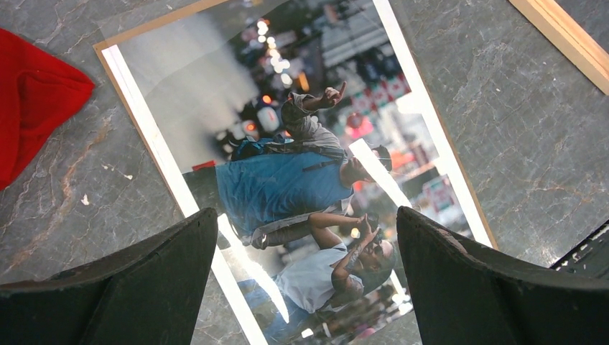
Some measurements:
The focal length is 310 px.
Looking at the surface at 562,292 and the surface at 335,242, the one further back is the surface at 335,242.
Judging by eye, the surface at 399,185 is 35.2 cm from the camera.
The camera is separated from the surface at 383,314 by 35.4 cm.
In camera coordinates, the surface at 363,307 has a depth of 35.0 cm.
The surface at 311,254 appears at a camera distance of 34.0 cm.
Straight-line distance, the surface at 562,292 to the surface at 399,185: 30.7 cm.
